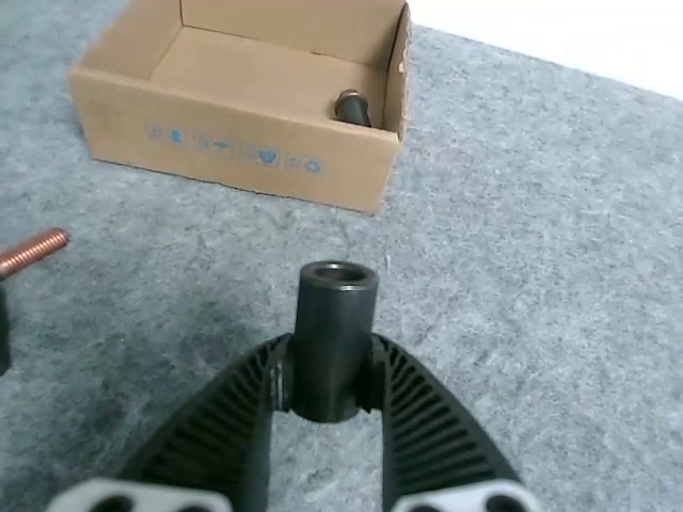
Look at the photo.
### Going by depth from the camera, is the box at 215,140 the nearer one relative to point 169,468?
No.

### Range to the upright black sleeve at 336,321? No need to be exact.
116mm.

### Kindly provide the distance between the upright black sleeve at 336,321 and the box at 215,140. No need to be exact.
146mm.

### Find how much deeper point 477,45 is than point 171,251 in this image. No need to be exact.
173mm.

